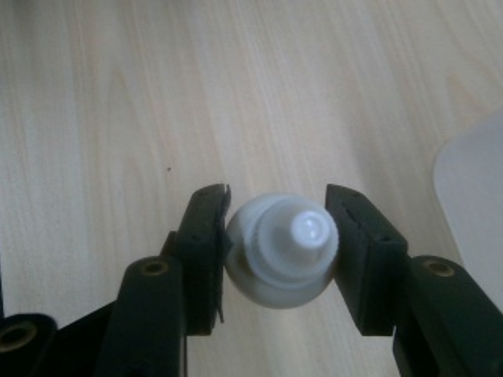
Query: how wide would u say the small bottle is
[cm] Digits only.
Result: 2.5
